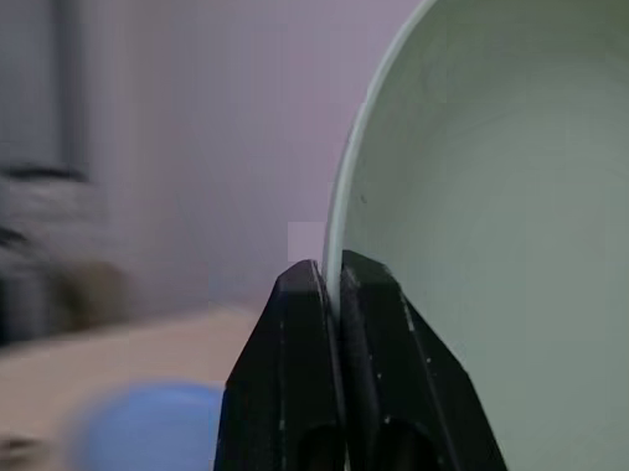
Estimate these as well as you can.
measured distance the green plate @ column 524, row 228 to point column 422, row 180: 0.032 meters.
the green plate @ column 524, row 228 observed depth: 0.129 meters.
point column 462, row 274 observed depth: 0.121 meters.
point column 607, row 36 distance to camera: 0.138 meters.
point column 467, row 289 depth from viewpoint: 0.121 meters.
